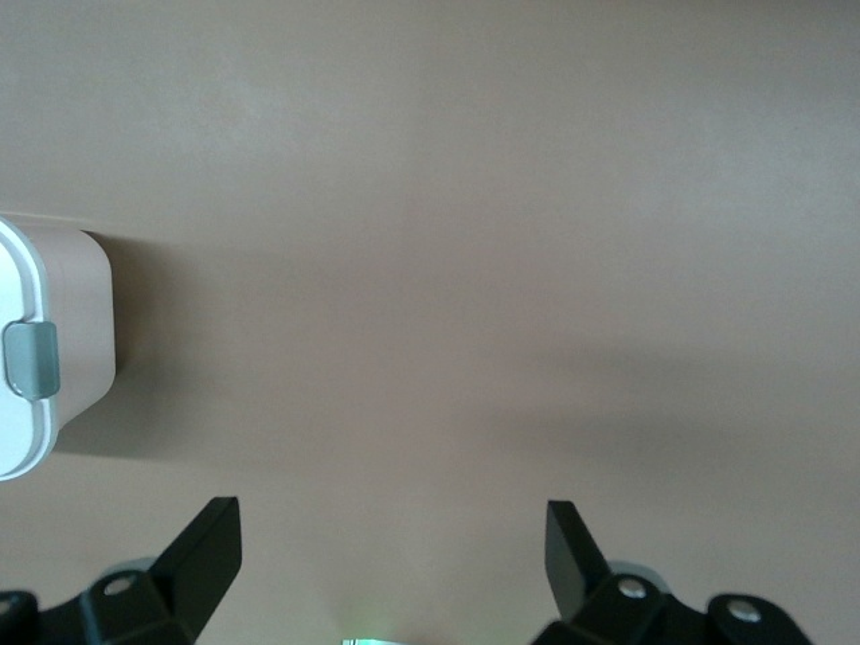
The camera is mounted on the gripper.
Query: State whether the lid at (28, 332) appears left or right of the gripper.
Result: Left.
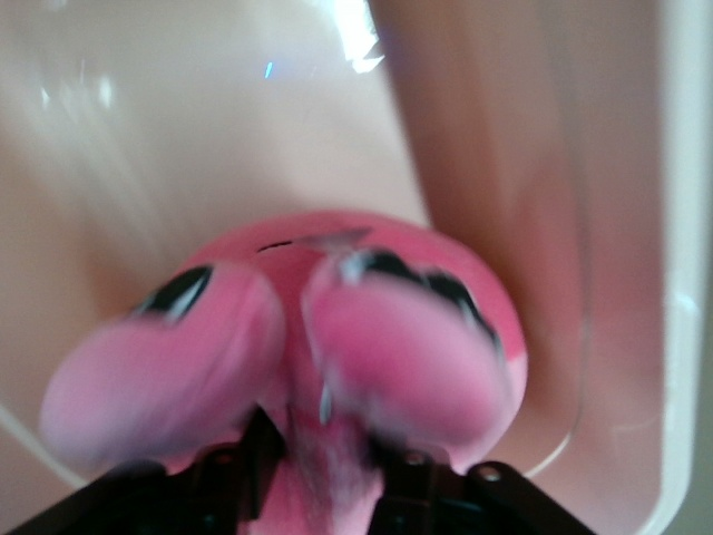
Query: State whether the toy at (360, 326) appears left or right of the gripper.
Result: Right.
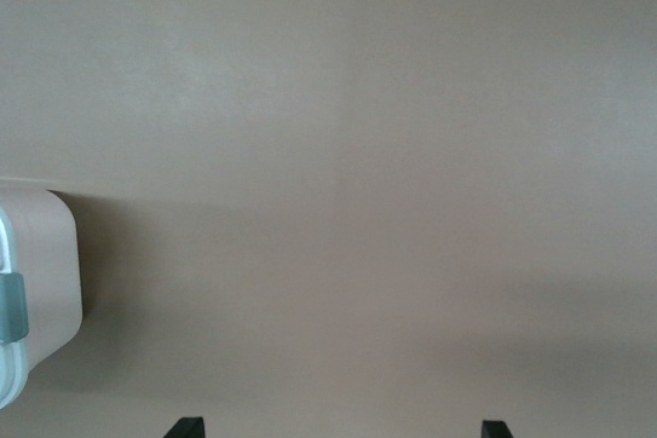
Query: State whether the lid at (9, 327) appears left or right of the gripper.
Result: Left.
